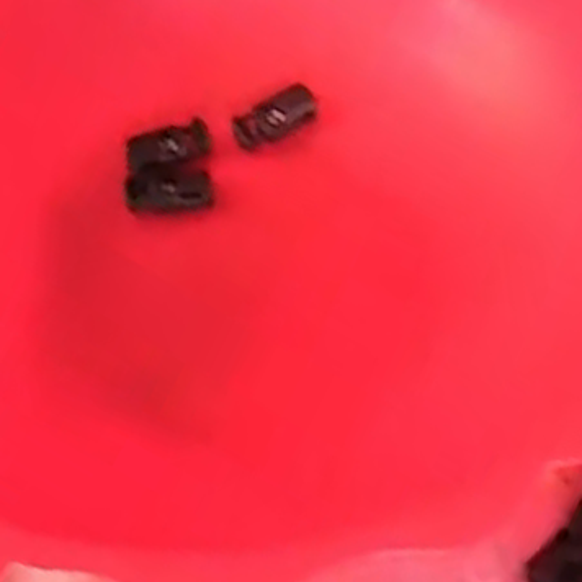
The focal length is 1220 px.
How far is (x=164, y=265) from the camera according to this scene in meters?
0.362

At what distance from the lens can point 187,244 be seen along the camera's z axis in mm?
368

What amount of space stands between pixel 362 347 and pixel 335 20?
3.62 inches

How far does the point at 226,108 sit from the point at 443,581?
16.9cm

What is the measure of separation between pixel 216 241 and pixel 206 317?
29 millimetres

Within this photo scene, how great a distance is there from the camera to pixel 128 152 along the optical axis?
382 mm

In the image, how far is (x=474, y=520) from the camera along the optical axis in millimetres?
316

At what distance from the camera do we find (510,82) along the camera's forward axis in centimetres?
32.4

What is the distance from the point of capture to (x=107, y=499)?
30.0 cm

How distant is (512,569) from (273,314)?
0.099 m

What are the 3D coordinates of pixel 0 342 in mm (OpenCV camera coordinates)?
(-80, 14, 332)

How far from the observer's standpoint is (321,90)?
1.286ft

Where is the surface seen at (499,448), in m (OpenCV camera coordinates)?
(0.055, 0.042, 0.326)

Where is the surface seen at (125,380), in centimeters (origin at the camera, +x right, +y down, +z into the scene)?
(-4.5, 2.4, 33.3)

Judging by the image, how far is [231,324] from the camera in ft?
1.152

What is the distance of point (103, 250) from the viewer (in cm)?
36.4
